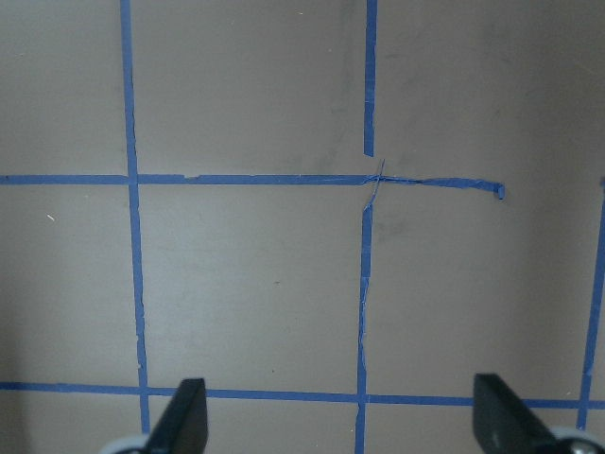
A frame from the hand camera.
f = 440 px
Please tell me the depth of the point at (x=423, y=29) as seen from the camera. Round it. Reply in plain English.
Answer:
42 cm from the camera.
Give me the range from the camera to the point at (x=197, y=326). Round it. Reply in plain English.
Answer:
It's roughly 48 cm from the lens.
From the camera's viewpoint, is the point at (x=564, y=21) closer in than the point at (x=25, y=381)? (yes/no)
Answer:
Yes.
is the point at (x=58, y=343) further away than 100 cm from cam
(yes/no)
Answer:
No.
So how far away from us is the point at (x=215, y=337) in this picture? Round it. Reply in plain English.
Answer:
About 48 cm.
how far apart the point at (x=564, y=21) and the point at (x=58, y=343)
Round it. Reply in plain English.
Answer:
I'd say 62 cm.
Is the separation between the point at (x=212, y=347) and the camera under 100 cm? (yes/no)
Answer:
Yes.
